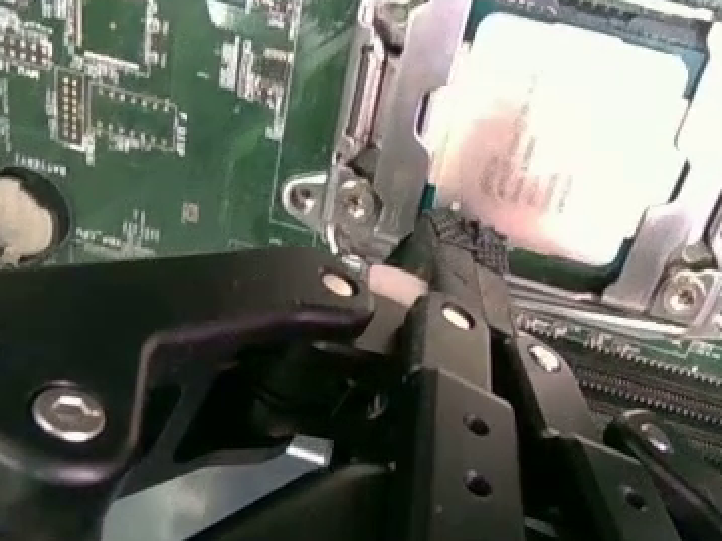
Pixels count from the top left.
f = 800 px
Q1. Which object, the shiny square cpu cover at x=419, y=71 or the surface at x=262, y=153, has more distance to the camera?
A1. the surface at x=262, y=153

Q2. What's the z-distance of the matte silver cpu at x=560, y=161 from the camera? Report lengths in centimetres. Round it.
A2. 15cm

Q3. I need to know if the surface at x=75, y=373 is closer than 4cm to the camera.
A3. nope

Q4. Camera-to-surface at x=674, y=361 range? Report lengths in centimetres. Round it.
A4. 17cm

Q5. How far does the surface at x=379, y=427 lie from the point of view of this shot? Report lengths in centimetres. Round it.
A5. 10cm

